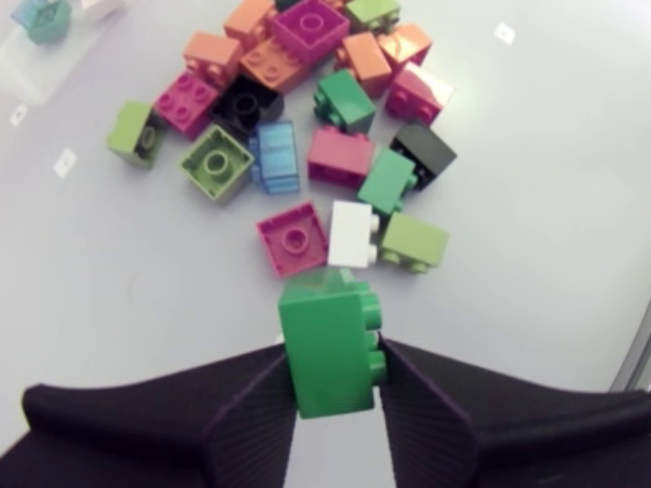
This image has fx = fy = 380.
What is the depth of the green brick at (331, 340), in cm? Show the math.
True size ≈ 2.4 cm
Opposite edges: (285, 348), (377, 334)
Size in the image = sqrt((377 - 285)^2 + (348 - 334)^2) = 93 px
Distance = focal length * true size / size in the image = 380 * 2.4 / 93 = 9.8 cm
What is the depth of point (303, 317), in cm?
9.2
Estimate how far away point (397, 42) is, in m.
0.199
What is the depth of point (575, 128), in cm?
23.8
